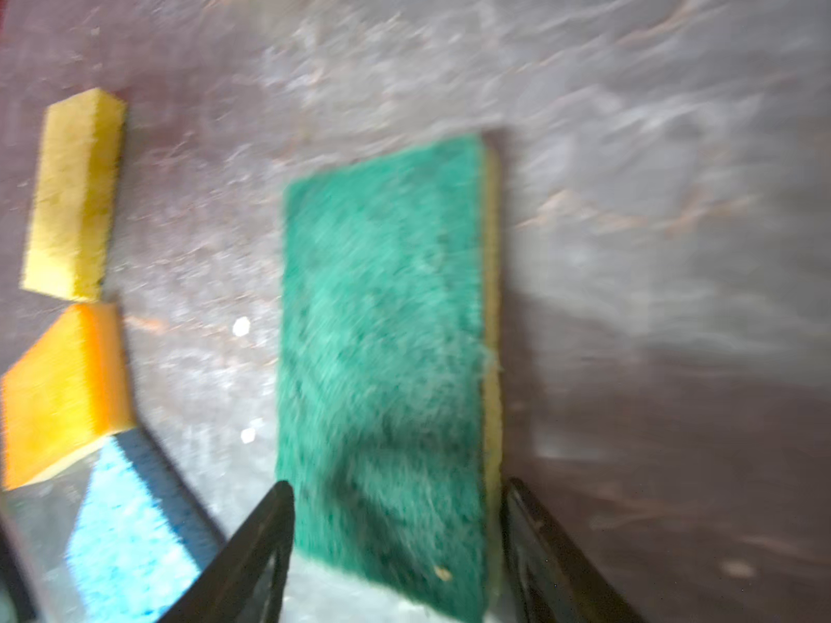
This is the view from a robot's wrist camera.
**Question:** What's the forward offset of the pale sponge at (x=84, y=120) from the fingertips along the tool axis, in centimeters?
**Answer:** 17.7

**Question:** With respect to the gripper, is the pale sponge at (x=84, y=120) located on the left or on the right?
**Answer:** left

**Question:** the move, not forward, that aims the claw at the green sponge at (x=389, y=444), in centimeters?
**Answer:** right by 0.1, up by 1.0

